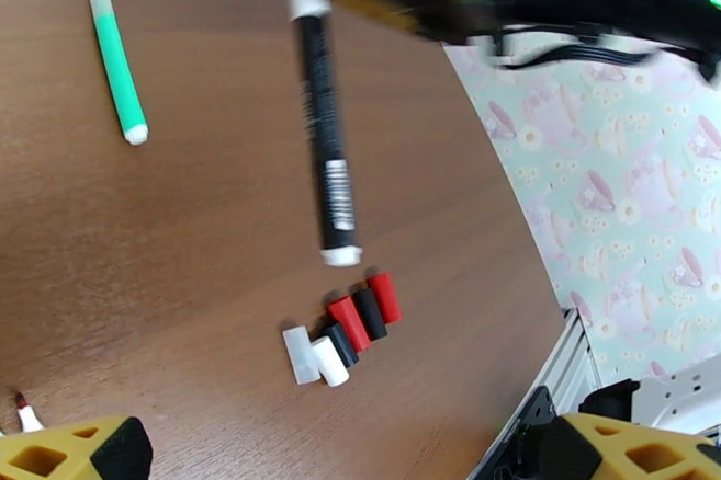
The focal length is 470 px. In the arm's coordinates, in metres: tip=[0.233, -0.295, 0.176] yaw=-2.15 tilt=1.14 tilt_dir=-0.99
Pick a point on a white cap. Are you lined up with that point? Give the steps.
White cap: pixel (331, 367)
Spot straight below the gripper: (138, 431)
Offset right in the image ≈ 0.120 m
Offset up in the image ≈ 0.054 m
Image right, in the arm's axes = (cos(yaw), sin(yaw)) = (cos(-2.15), sin(-2.15)) = (-0.547, -0.837)
Image up, in the arm's axes = (-sin(yaw), cos(yaw)) = (0.837, -0.547)
Move = offset right * image right + offset up * image up = 0.120 * (-0.547, -0.837) + 0.054 * (0.837, -0.547) = (-0.020, -0.130) m
New position = tip + move = (0.233, -0.295) + (-0.020, -0.130) = (0.213, -0.425) m
Length of the move = sqrt((-0.020)^2 + (-0.130)^2) = 0.132 m
Lined up (within 0.02 m)? 0.132 >= 0.02, so no
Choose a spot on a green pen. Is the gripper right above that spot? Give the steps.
Green pen: pixel (127, 104)
Spot straight below the gripper: (138, 431)
Offset right in the image ≈ -0.047 m
Offset up in the image ≈ 0.181 m
Image right, in the arm's axes = (cos(yaw), sin(yaw)) = (cos(-2.15), sin(-2.15)) = (-0.547, -0.837)
Image up, in the arm's axes = (-sin(yaw), cos(yaw)) = (0.837, -0.547)
Move = offset right * image right + offset up * image up = -0.047 * (-0.547, -0.837) + 0.181 * (0.837, -0.547) = (0.177, -0.060) m
New position = tip + move = (0.233, -0.295) + (0.177, -0.060) = (0.410, -0.355) m
Length of the move = sqrt(0.177^2 + (-0.060)^2) = 0.187 m
Lined up (within 0.02 m)? 0.187 >= 0.02, so no
